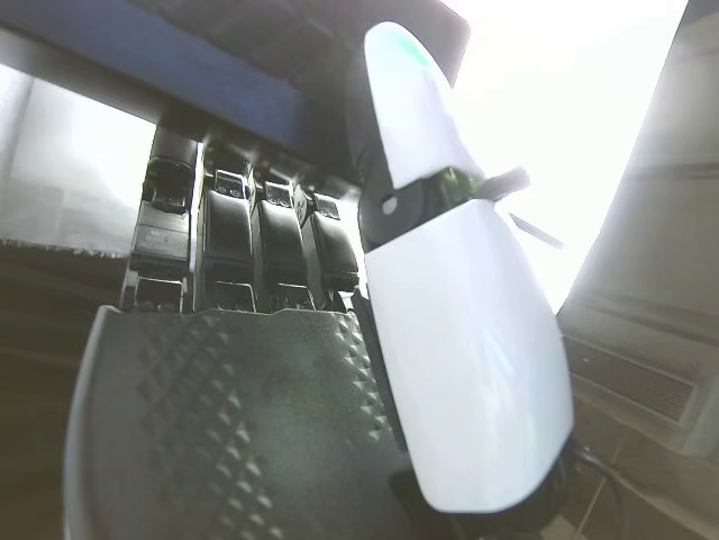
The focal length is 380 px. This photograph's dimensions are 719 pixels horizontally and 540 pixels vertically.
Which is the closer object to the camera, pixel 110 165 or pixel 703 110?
pixel 110 165

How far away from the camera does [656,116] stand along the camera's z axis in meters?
1.47

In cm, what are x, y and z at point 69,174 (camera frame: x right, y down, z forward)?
(-30.7, -12.4, 37.0)

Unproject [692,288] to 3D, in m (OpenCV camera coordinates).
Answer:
(1.291, -0.033, 1.463)

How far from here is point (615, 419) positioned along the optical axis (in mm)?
1708

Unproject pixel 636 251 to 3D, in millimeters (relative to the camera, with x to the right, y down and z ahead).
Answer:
(1153, -197, 1601)

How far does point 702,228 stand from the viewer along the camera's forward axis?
142.4 cm

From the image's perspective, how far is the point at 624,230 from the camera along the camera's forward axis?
5.335 feet

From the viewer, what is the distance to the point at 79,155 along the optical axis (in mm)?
369

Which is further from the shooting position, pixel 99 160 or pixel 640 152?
pixel 640 152

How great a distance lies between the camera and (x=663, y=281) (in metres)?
1.54

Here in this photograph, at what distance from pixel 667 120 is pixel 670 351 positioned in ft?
3.08

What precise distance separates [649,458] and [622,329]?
583mm

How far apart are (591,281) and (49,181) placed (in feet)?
6.34

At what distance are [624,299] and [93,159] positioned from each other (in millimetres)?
1908

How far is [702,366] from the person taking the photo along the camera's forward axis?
57.32 inches

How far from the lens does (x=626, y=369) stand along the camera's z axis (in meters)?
1.66

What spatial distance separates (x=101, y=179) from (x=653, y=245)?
188.2cm

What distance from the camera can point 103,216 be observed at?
0.39m

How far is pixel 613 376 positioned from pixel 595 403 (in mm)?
167
